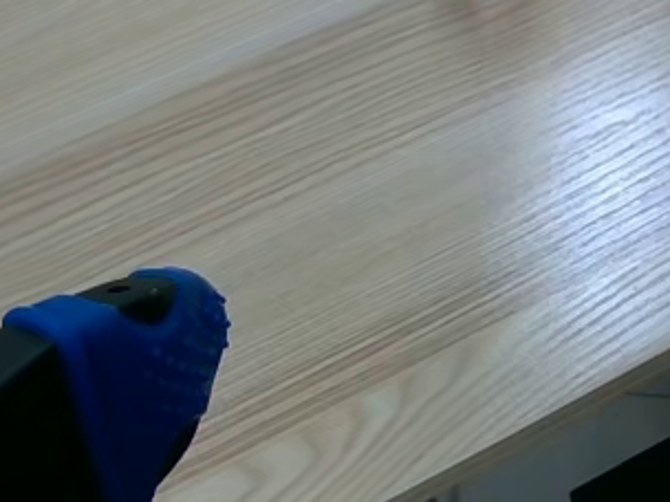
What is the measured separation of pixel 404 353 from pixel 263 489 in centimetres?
6.1

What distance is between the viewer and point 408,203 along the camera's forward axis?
12.52 inches

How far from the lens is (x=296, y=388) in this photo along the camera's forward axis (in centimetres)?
29.1

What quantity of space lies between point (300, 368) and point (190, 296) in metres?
0.194

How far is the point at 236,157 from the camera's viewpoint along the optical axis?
0.353 meters

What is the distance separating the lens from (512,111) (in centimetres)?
32.8

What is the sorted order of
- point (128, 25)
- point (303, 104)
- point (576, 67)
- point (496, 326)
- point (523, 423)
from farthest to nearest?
1. point (128, 25)
2. point (303, 104)
3. point (576, 67)
4. point (496, 326)
5. point (523, 423)

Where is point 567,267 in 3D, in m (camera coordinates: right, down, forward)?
(0.078, 0.006, 0.286)

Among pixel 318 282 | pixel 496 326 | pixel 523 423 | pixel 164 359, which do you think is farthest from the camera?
pixel 318 282

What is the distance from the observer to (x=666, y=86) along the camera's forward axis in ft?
1.031

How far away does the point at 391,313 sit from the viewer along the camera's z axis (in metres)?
0.296

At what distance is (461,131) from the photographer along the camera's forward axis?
330 mm

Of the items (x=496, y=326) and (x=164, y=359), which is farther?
(x=496, y=326)

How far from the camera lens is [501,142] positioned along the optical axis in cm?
32.1

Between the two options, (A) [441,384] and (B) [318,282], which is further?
(B) [318,282]

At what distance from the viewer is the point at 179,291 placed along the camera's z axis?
102 mm

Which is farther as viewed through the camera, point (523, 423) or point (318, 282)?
point (318, 282)

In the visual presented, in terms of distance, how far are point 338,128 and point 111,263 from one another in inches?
3.90

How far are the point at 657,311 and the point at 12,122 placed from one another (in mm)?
283

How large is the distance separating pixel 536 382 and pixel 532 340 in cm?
1.5

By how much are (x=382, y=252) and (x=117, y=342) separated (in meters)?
0.221

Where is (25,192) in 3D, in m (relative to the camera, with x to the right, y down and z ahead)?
(-0.122, -0.023, 0.373)

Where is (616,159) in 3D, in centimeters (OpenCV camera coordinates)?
(10.1, -3.3, 30.4)
